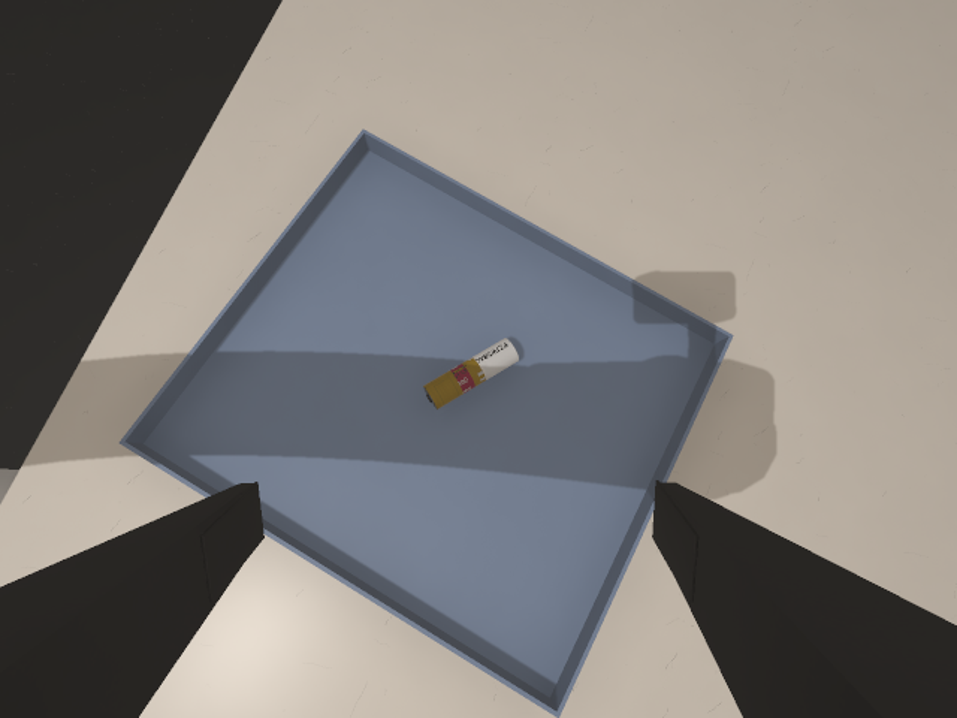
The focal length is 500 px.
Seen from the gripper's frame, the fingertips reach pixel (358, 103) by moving 0.098 m to the left, 0.180 m up and 0.309 m forward.
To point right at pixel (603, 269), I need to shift 0.088 m to the right and 0.052 m up.
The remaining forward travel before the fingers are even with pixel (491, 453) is 0.195 m.
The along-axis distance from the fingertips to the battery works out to 0.200 m.
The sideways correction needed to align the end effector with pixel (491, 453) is 0.009 m to the right.
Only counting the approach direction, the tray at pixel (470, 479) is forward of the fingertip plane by 0.187 m.
